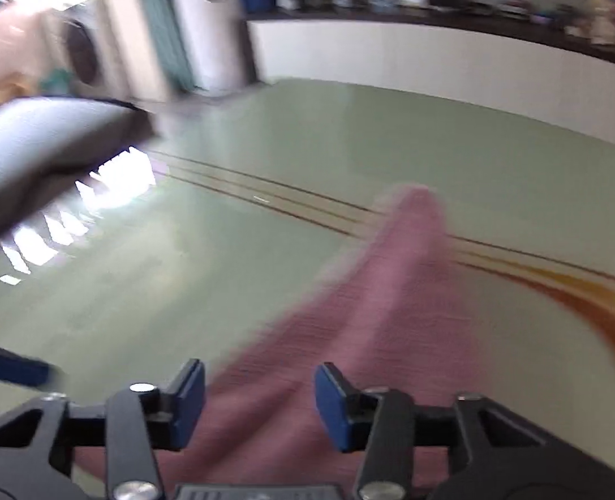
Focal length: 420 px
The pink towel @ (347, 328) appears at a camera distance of 0.269 m.
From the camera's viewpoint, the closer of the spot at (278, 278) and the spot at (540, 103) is the spot at (278, 278).
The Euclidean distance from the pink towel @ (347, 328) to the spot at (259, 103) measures 0.474 m.
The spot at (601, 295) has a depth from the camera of 0.269 m.
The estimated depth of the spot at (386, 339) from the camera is 0.252 m.
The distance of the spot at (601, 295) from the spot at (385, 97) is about 0.439 m.
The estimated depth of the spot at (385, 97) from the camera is 0.605 m.
